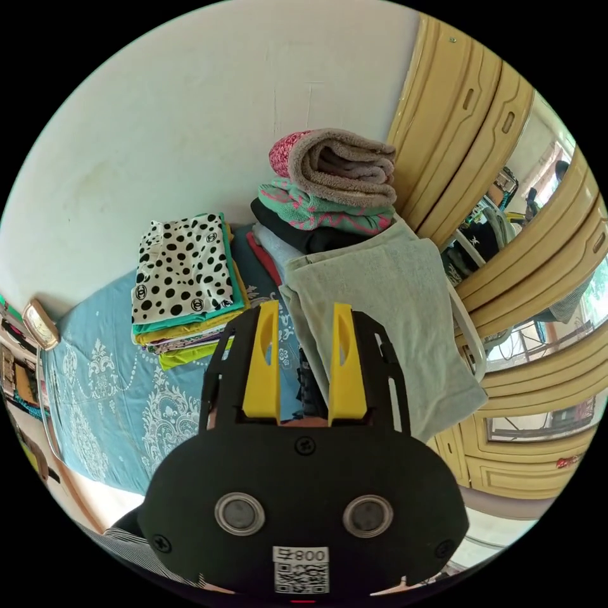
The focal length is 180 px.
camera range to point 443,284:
10.2 inches.
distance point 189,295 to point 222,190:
17.7 inches.
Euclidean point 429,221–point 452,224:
4.0 inches.
